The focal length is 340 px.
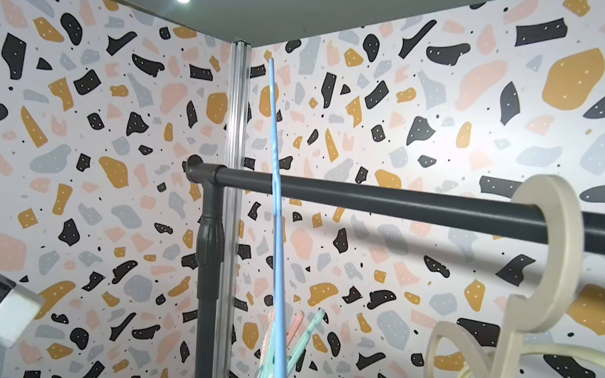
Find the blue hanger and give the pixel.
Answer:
[277, 243]

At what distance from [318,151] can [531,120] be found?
0.333m

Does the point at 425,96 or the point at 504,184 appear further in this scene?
the point at 425,96

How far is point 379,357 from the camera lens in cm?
57.3

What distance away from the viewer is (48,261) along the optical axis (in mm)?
541

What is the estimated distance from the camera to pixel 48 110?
53.8cm

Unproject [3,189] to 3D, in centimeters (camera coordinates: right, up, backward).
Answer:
(-46.2, -0.1, -49.6)

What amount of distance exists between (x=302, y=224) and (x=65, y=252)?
0.435 m

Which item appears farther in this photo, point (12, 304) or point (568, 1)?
point (568, 1)

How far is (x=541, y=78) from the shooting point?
1.528 ft

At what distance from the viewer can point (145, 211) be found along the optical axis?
2.173ft

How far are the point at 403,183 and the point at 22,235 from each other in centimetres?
62.4

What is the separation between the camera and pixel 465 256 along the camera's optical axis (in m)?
0.504

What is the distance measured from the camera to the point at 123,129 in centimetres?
62.6

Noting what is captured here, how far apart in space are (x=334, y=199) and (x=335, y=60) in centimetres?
44.5

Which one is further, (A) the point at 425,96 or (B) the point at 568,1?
(A) the point at 425,96

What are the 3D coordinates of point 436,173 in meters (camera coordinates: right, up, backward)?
(0.203, 0.019, -0.537)

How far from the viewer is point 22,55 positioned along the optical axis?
1.683 feet
